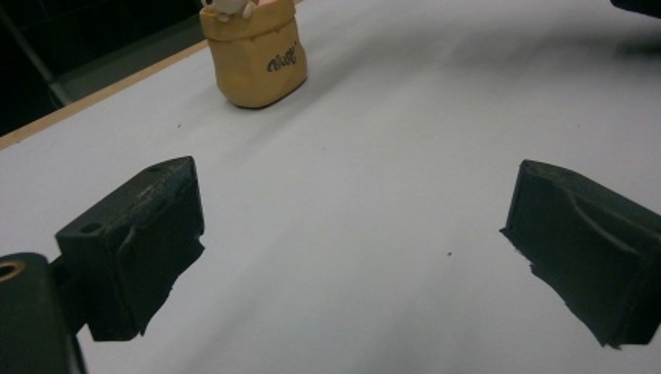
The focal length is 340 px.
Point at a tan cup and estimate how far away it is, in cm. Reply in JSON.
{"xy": [254, 61], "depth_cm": 27.0}
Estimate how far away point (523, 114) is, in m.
0.234
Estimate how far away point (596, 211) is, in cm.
6.6
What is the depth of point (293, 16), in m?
0.283
